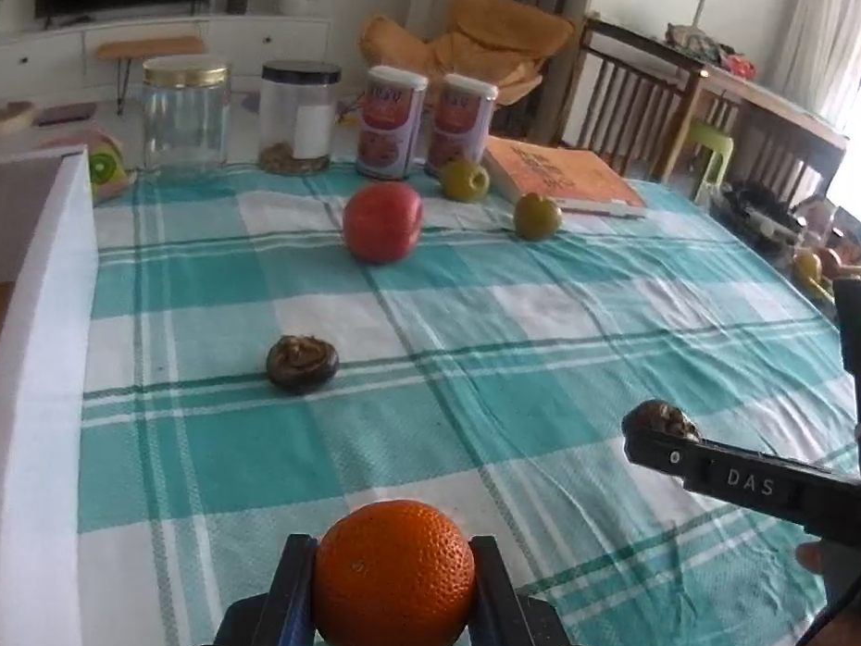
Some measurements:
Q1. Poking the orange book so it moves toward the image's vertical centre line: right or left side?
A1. Right.

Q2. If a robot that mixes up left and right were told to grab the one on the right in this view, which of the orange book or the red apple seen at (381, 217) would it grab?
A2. The red apple.

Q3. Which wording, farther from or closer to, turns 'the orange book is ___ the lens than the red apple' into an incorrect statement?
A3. Closer to.

